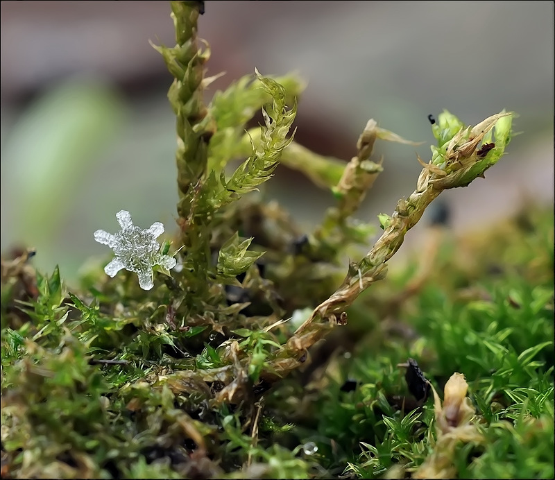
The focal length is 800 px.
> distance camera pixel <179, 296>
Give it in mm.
Around 30 millimetres.
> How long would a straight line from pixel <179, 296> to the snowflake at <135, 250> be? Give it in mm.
Around 3 millimetres.
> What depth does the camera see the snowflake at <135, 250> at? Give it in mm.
Around 29 millimetres.
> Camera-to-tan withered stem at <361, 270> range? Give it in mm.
Around 29 millimetres.
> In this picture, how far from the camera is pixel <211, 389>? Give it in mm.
Around 27 millimetres.
